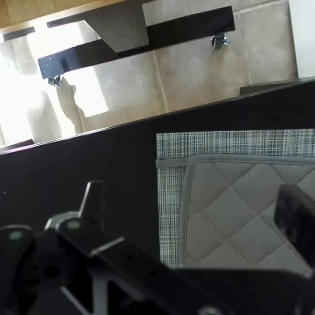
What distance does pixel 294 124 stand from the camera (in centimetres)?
41.9

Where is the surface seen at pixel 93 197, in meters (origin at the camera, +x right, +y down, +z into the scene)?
(-0.028, 0.017, 0.137)

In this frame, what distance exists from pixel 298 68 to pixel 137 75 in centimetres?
55.3

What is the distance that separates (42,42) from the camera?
1.118 meters

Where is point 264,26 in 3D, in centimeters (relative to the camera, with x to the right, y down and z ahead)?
(36.2, -44.8, 113.4)

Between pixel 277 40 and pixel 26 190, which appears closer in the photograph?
pixel 26 190

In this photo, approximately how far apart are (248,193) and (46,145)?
0.278m

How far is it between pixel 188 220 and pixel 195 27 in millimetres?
800

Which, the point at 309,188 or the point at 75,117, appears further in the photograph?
the point at 75,117

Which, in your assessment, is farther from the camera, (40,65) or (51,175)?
(40,65)

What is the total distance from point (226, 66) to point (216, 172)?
81.2 centimetres

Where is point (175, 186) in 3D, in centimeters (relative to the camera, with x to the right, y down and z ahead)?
(2.4, 3.9, 43.6)

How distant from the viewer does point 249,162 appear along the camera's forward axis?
428mm

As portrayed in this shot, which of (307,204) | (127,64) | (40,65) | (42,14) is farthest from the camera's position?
(127,64)

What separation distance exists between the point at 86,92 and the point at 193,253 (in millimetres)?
851

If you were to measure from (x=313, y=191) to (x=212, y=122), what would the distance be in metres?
0.158

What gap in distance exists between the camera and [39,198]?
0.442 m

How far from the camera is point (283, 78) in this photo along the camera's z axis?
116.4 centimetres

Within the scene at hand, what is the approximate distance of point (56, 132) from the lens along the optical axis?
46.65 inches

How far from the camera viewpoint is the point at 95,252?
0.092 meters

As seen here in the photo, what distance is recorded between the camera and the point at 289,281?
94mm

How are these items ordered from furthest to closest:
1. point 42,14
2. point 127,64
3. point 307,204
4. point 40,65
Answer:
point 127,64
point 40,65
point 42,14
point 307,204

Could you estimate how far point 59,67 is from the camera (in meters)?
1.025
